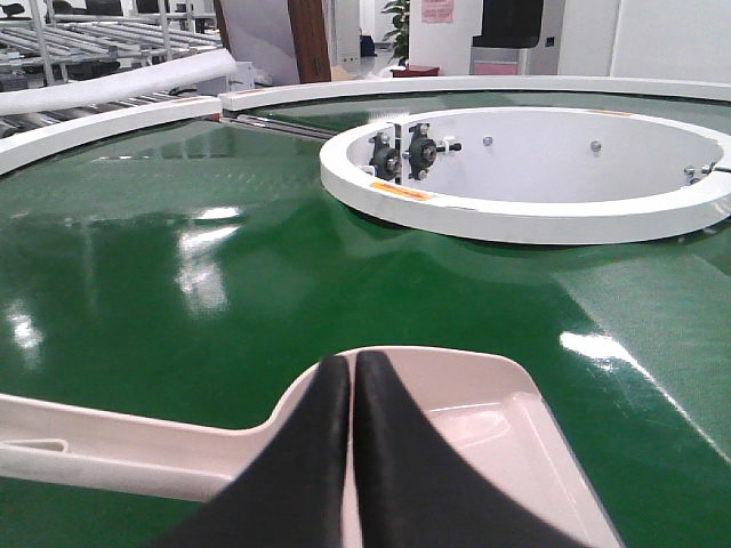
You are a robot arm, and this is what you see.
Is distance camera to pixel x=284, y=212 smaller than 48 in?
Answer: yes
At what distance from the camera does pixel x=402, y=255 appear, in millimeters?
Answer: 579 mm
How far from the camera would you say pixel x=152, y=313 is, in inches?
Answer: 19.1 in
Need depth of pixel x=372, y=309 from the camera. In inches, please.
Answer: 18.9 in
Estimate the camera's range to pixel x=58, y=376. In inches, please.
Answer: 16.0 in
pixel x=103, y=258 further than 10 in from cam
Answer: yes
